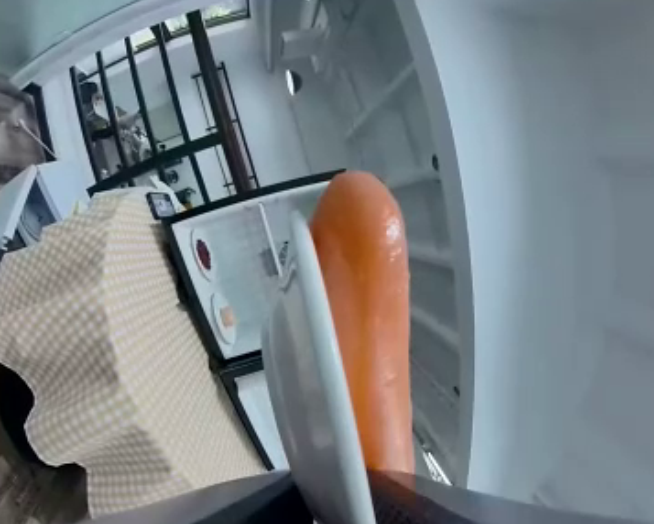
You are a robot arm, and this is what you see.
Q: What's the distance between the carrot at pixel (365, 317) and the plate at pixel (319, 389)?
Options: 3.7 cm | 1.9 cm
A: 3.7 cm
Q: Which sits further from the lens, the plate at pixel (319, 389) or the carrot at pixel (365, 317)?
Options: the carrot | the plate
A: the carrot
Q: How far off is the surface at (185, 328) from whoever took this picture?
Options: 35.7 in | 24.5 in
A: 24.5 in
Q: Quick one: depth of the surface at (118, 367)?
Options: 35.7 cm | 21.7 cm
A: 35.7 cm
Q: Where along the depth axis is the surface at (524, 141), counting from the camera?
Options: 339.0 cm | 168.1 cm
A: 168.1 cm
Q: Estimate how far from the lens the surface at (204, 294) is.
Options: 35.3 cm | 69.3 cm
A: 69.3 cm
